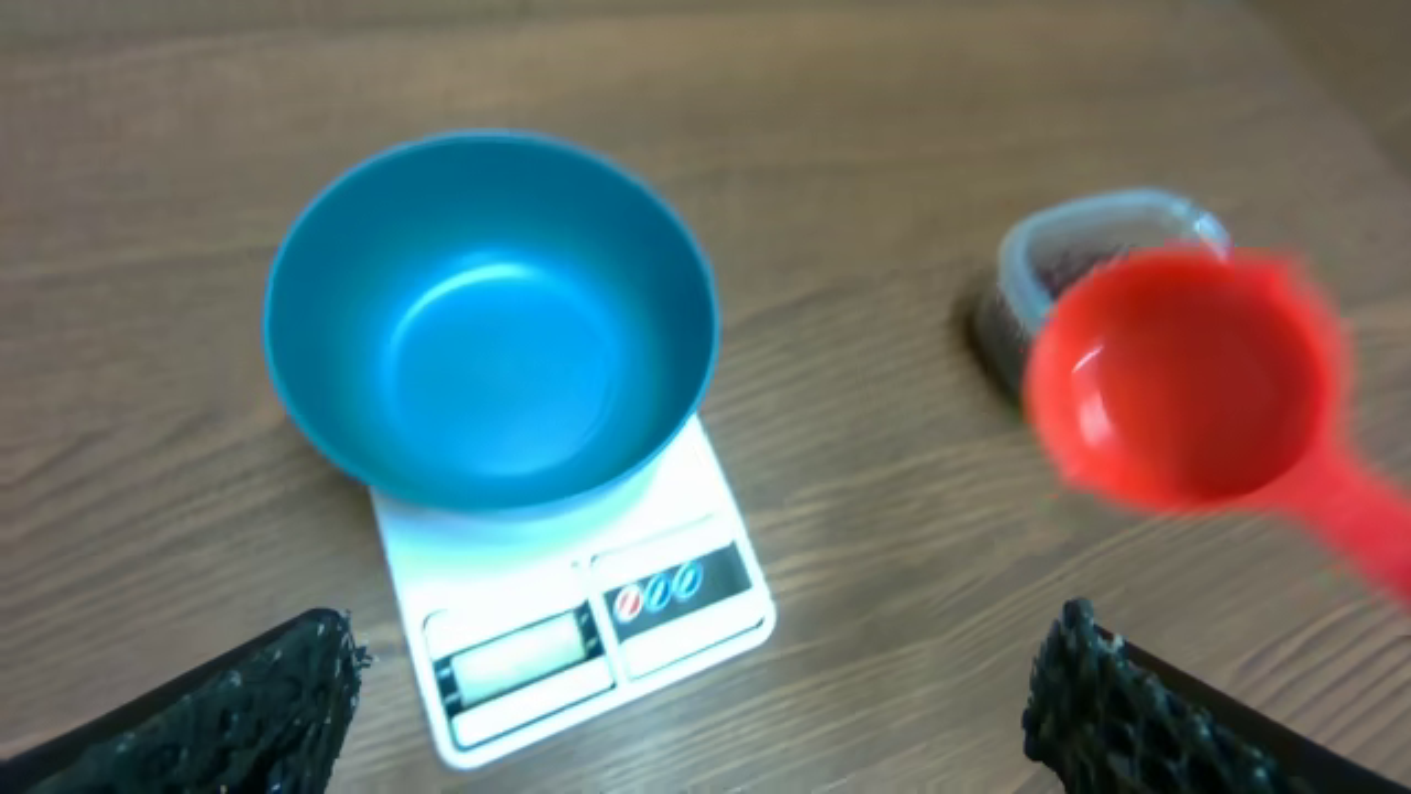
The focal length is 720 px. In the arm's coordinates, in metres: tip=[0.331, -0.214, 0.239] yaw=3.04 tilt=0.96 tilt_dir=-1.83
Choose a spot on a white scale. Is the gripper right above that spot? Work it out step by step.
White scale: at (565, 616)
Where the gripper would land: (573, 736)
Offset right in the image ~ -0.009 m
Offset up in the image ~ 0.046 m
Image right, in the arm's axes = (cos(yaw), sin(yaw)) = (cos(3.04), sin(3.04)) = (-0.995, 0.101)
Image up, in the arm's axes = (-sin(yaw), cos(yaw)) = (-0.101, -0.995)
Move = offset right * image right + offset up * image up = -0.009 * (-0.995, 0.101) + 0.046 * (-0.101, -0.995) = (0.004, -0.047) m
Goal = tip + move = (0.331, -0.214) + (0.004, -0.047) = (0.335, -0.261) m
Distance to move = sqrt(0.004**2 + (-0.047)**2) = 0.047 m
Lined up (within 0.02 m)? 0.047 >= 0.02, so no
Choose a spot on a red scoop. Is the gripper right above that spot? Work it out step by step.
Red scoop: at (1187, 365)
Where the gripper would land: (573, 736)
Offset right in the image ~ 0.137 m
Offset up in the image ~ 0.081 m
Image right, in the arm's axes = (cos(yaw), sin(yaw)) = (cos(3.04), sin(3.04)) = (-0.995, 0.101)
Image up, in the arm's axes = (-sin(yaw), cos(yaw)) = (-0.101, -0.995)
Move = offset right * image right + offset up * image up = 0.137 * (-0.995, 0.101) + 0.081 * (-0.101, -0.995) = (-0.144, -0.067) m
Goal = tip + move = (0.331, -0.214) + (-0.144, -0.067) = (0.187, -0.281) m
Distance to move = sqrt((-0.144)**2 + (-0.067)**2) = 0.159 m
Lined up (within 0.02 m)? 0.159 >= 0.02, so no
